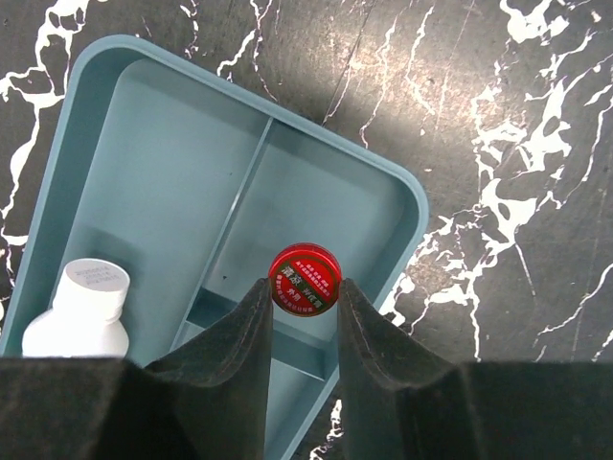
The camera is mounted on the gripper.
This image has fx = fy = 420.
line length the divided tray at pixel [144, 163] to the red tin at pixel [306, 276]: 11 cm
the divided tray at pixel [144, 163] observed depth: 20 cm
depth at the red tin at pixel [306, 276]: 14 cm
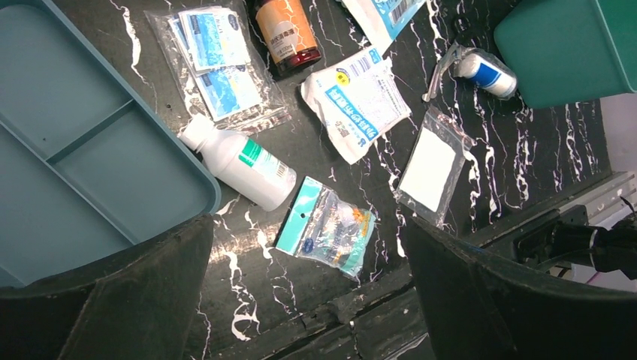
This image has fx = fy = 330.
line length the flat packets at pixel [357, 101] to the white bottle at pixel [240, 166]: 15 cm
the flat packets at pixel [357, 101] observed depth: 34 cm
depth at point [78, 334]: 6 cm
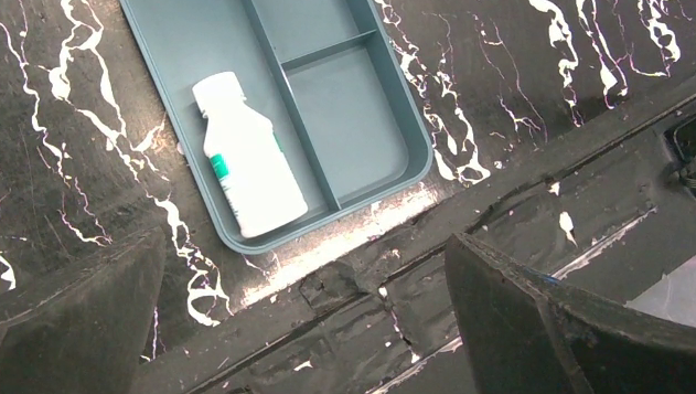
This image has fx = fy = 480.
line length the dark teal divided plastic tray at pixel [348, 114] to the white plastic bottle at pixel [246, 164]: 10 cm
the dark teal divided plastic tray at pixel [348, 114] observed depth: 35 cm
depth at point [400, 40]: 36 cm
